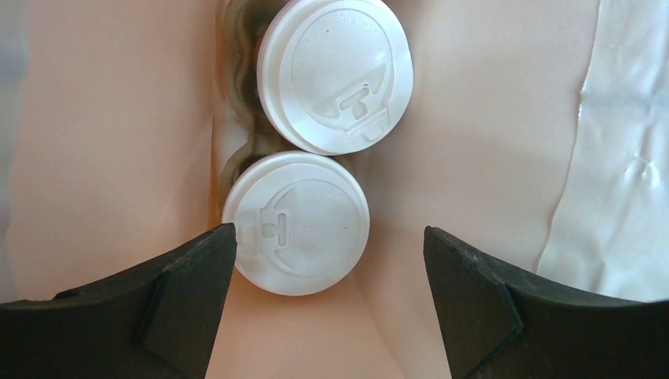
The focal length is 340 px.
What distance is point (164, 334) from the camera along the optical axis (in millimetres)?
88

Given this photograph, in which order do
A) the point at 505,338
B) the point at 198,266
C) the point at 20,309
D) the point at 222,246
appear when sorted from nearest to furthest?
the point at 20,309 < the point at 505,338 < the point at 198,266 < the point at 222,246

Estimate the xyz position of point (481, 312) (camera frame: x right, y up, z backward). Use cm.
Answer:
(4.0, -3.3, -9.2)

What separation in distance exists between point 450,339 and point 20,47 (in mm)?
220

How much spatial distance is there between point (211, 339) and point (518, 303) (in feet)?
0.331

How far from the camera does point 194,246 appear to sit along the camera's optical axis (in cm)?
11.4

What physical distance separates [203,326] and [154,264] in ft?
0.097

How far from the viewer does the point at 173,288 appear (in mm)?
93

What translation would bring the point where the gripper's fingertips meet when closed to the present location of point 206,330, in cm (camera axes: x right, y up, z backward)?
(-4.2, -3.0, 3.3)

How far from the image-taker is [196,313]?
0.107m

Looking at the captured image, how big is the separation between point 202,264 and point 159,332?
3.0cm

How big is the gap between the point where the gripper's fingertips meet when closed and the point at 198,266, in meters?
0.058

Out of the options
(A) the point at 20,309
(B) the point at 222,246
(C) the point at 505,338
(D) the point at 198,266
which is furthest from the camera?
(B) the point at 222,246

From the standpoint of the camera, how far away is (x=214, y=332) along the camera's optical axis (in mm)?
125

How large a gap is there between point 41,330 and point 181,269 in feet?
0.153

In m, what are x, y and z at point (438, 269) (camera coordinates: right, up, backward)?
(0.039, -0.029, -0.128)

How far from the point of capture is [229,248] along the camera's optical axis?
0.141 meters

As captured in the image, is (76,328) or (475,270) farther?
(475,270)

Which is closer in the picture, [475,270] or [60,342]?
[60,342]

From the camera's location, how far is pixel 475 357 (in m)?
0.096

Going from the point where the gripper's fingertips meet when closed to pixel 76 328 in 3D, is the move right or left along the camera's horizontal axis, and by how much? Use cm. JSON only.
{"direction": "left", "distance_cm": 4.2}

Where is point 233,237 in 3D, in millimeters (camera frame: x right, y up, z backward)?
(-44, -20, -147)

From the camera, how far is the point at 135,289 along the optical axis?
0.077m

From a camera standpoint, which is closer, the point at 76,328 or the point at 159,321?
the point at 76,328

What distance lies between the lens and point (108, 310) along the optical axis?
0.066m
